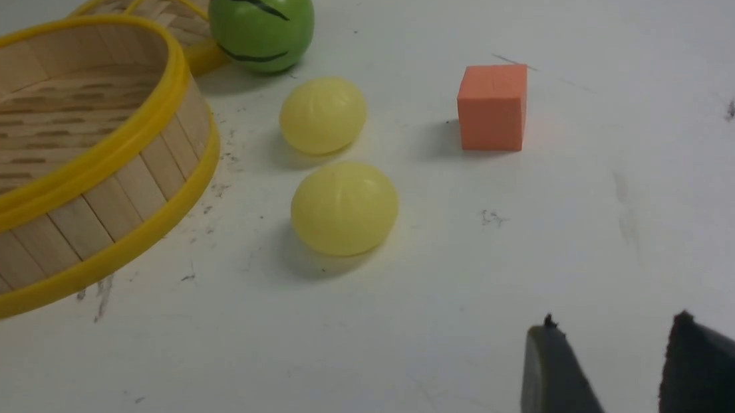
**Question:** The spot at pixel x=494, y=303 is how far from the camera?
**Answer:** Roughly 26.5 cm.

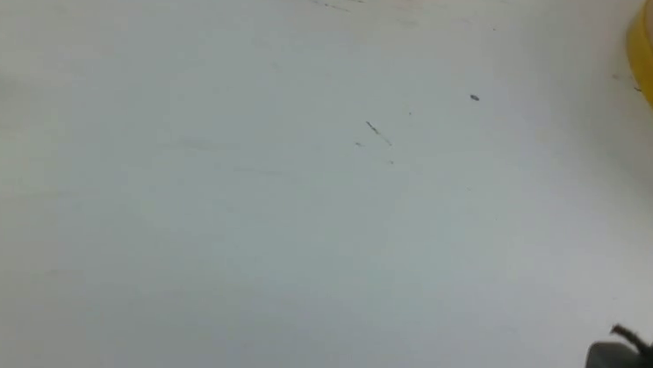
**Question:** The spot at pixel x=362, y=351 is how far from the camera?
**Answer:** Roughly 23.5 cm.

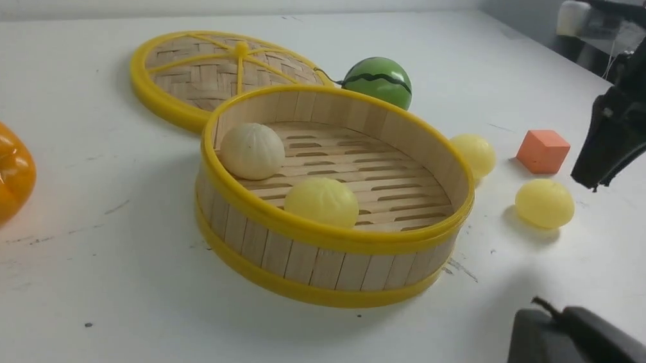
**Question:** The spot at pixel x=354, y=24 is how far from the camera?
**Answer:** Roughly 91.1 cm.

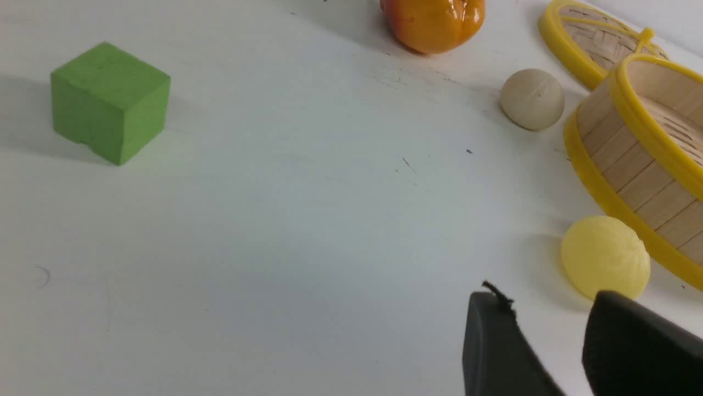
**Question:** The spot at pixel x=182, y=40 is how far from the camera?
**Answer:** Roughly 30.0 cm.

